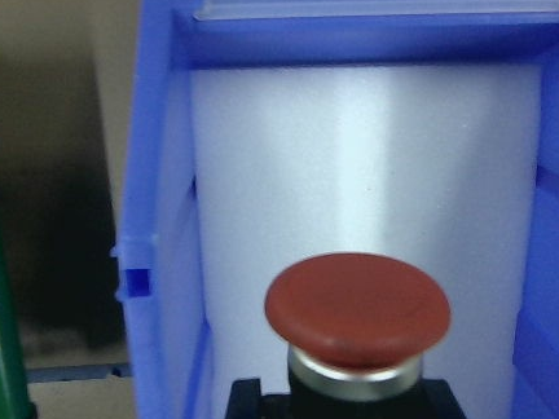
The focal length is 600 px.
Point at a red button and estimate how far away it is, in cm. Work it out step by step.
Location: (357, 309)
Edge pixels: (265, 311), (449, 311)
Span in the image = 449 - 265 = 184 px
True span ~ 4.2 cm
Distance from the camera = focal length * true span / span in the image = 600 * 4.2 / 184 = 13.7 cm
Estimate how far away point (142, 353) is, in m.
0.210
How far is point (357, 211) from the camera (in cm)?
30.4
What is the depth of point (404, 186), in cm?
30.1
